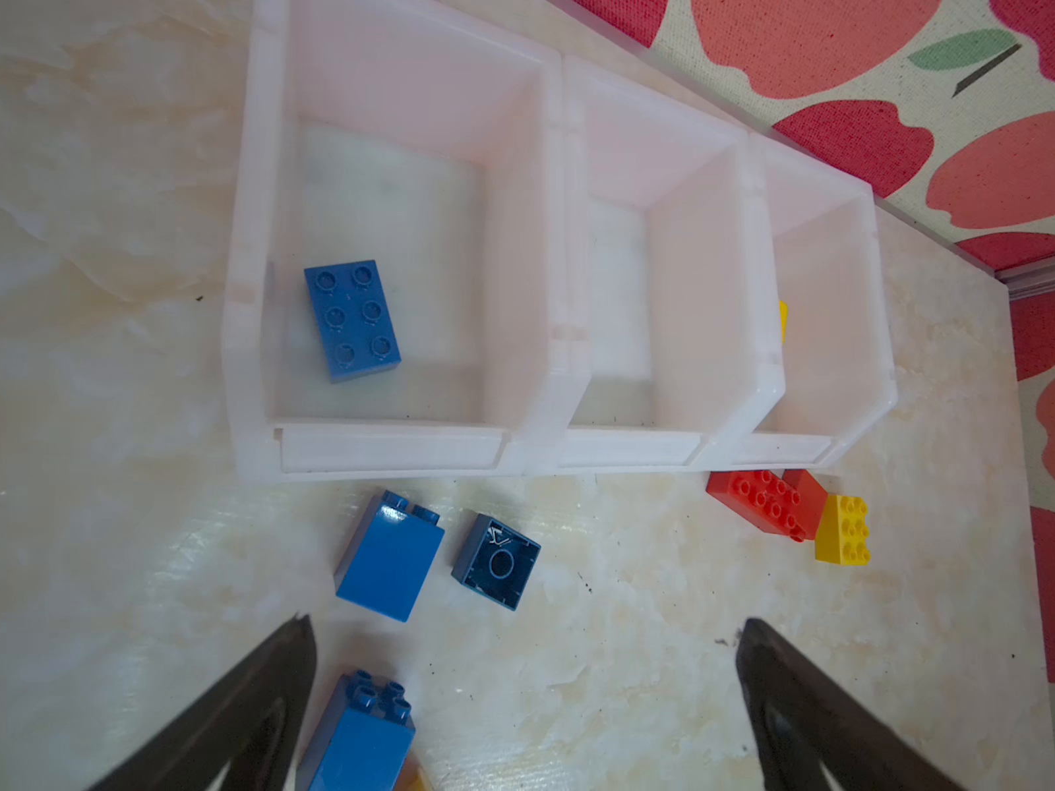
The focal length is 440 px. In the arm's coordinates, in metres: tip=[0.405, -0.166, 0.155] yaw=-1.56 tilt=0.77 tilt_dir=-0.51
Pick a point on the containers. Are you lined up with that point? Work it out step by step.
Containers: pixel (395, 449)
Where the gripper would land if lowered vertically: (419, 556)
Offset right in the picture ≈ -0.014 m
Offset up in the picture ≈ 0.042 m
Picture right, in the arm's axes = (cos(yaw), sin(yaw)) = (cos(-1.56), sin(-1.56)) = (0.011, -1.000)
Picture up, in the arm's axes = (-sin(yaw), cos(yaw)) = (1.000, 0.011)
Move = offset right × picture right + offset up × picture up = -0.014 × (0.011, -1.000) + 0.042 × (1.000, 0.011) = (0.042, 0.014) m
Target = tip + move = (0.405, -0.166) + (0.042, 0.014) = (0.447, -0.152) m
Length of the move = √(0.042² + 0.014²) = 0.044 m
Lined up (within 0.02 m)? 0.044 ≥ 0.02, so no
